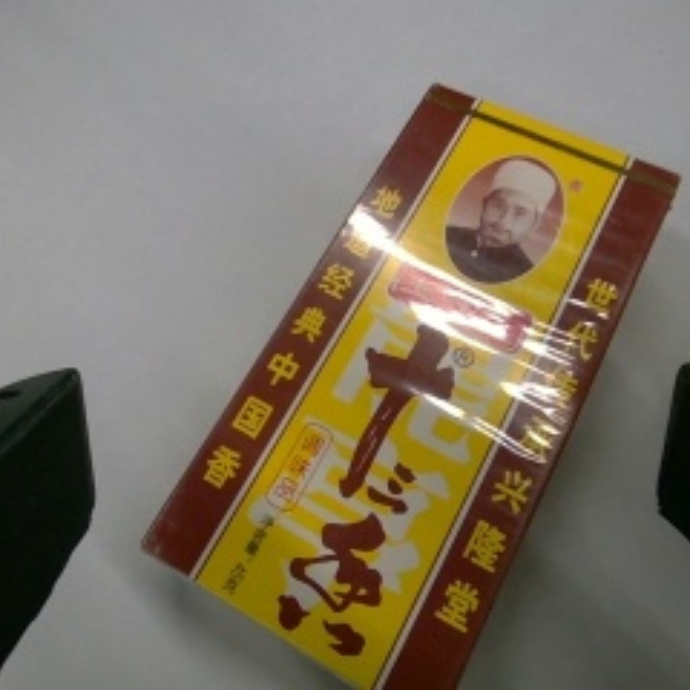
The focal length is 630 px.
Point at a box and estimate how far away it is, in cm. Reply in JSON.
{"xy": [349, 510], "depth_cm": 11.1}
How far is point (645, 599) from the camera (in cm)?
12.5
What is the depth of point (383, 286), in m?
0.127
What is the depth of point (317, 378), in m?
0.121
